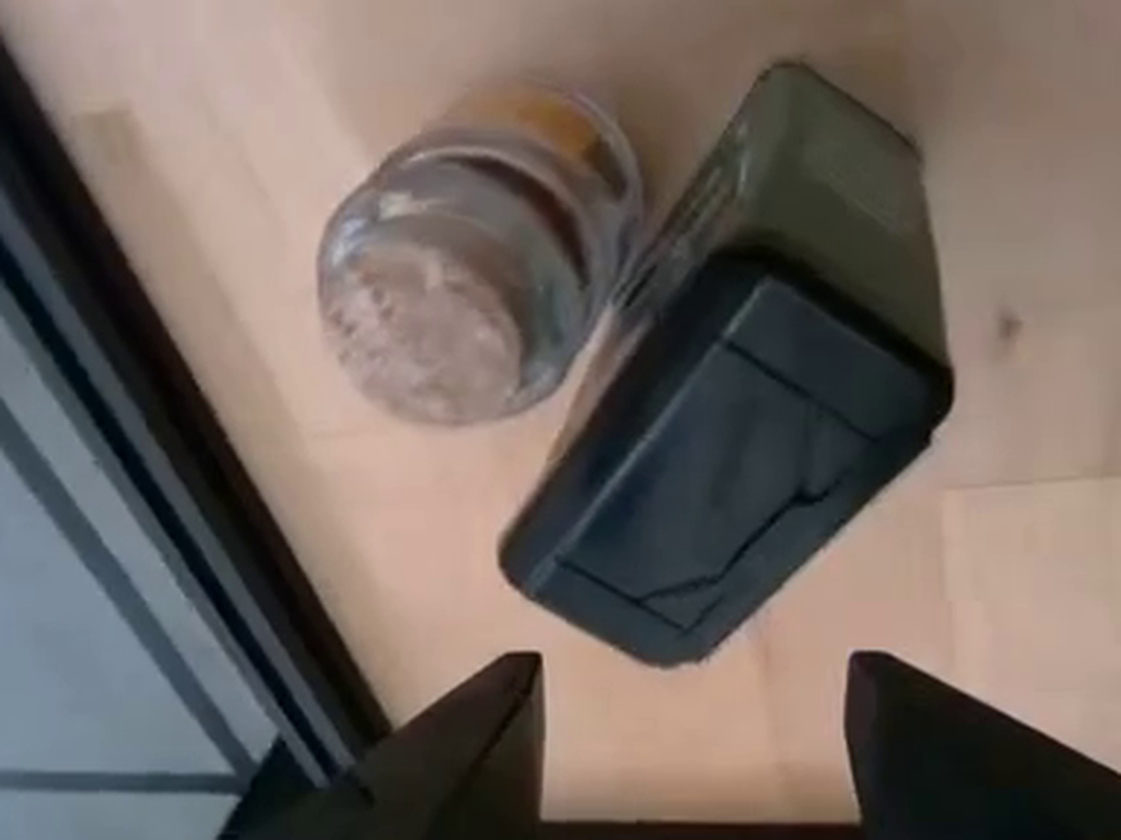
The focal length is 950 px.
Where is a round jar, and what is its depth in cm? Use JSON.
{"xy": [480, 240], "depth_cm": 12.4}
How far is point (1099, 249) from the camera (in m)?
0.160
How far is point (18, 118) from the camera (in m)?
0.181
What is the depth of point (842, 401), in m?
0.097
